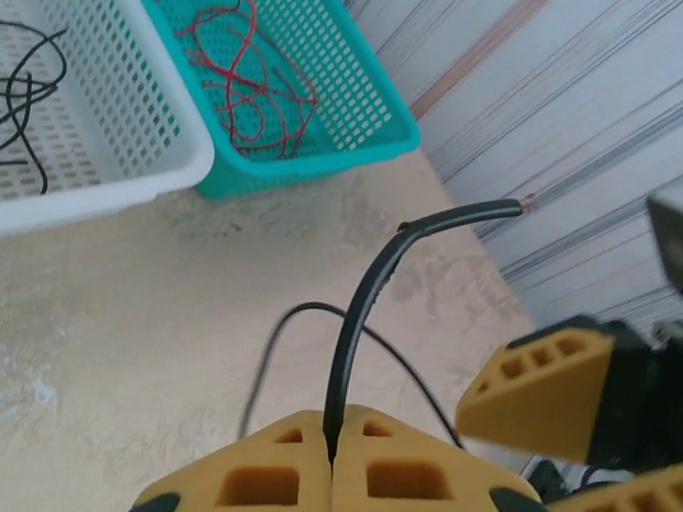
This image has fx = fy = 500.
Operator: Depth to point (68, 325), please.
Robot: 35.0 cm or so.
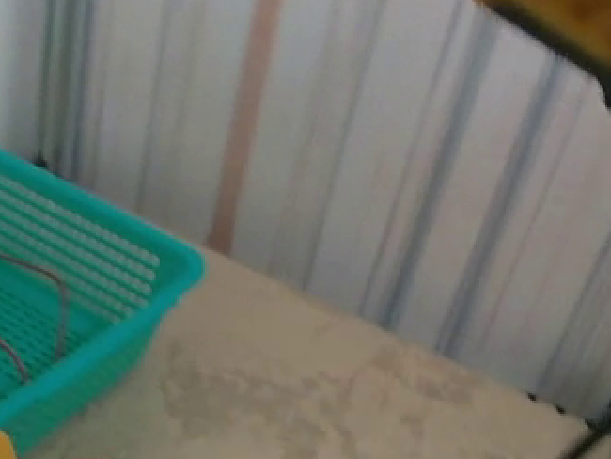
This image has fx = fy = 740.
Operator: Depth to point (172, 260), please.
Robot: 61.9 cm or so.
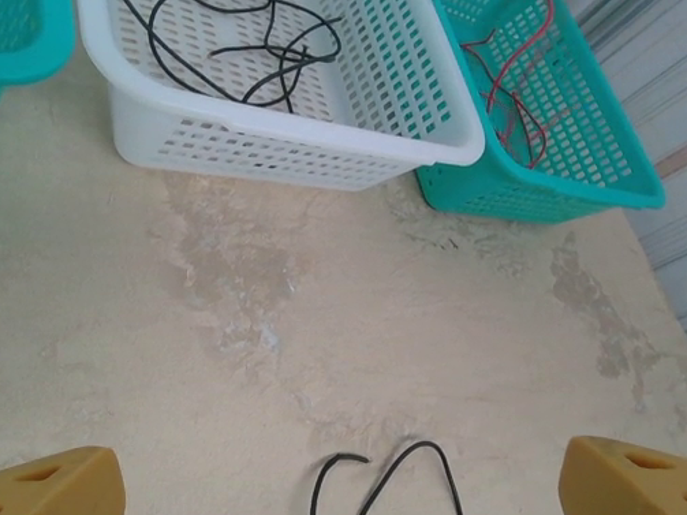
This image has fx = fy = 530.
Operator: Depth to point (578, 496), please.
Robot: 8.9 cm or so.
